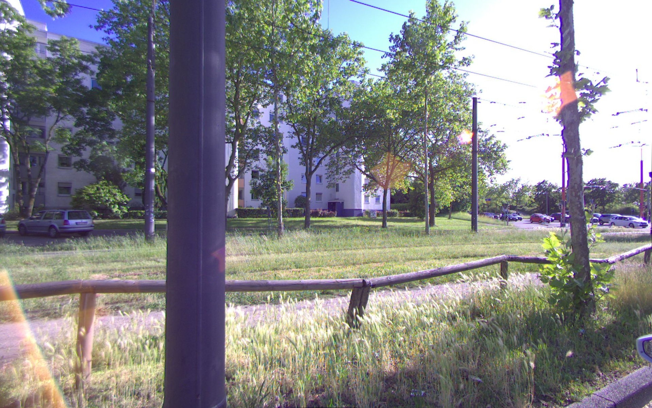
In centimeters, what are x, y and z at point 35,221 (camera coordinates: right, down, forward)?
(-1552, 77, 1771)

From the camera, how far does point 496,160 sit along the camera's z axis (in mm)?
30886

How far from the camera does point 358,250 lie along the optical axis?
395 inches

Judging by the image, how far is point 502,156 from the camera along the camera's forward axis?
110 ft

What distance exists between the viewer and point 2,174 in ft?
96.3

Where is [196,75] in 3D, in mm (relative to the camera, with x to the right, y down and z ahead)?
(-732, -696, 1857)

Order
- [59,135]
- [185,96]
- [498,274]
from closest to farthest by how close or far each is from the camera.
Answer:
1. [185,96]
2. [498,274]
3. [59,135]

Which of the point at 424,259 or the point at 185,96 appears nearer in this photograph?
the point at 185,96

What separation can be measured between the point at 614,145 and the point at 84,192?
137ft

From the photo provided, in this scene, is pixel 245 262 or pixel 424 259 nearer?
pixel 245 262

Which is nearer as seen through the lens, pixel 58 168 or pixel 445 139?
pixel 445 139

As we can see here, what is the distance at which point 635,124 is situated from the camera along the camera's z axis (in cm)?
1799

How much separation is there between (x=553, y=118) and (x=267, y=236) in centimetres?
1176

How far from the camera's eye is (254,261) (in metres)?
8.33

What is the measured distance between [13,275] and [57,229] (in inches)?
545

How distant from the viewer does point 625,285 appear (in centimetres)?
487

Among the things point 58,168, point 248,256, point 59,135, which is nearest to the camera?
point 248,256

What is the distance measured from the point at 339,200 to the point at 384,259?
43520 mm

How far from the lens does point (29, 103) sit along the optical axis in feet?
78.4

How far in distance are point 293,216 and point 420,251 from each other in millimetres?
29288

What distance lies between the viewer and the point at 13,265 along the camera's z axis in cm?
785

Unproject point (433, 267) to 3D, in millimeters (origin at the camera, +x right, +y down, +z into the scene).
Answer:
(2369, 1321, 7535)

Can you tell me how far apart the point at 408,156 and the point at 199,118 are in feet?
107
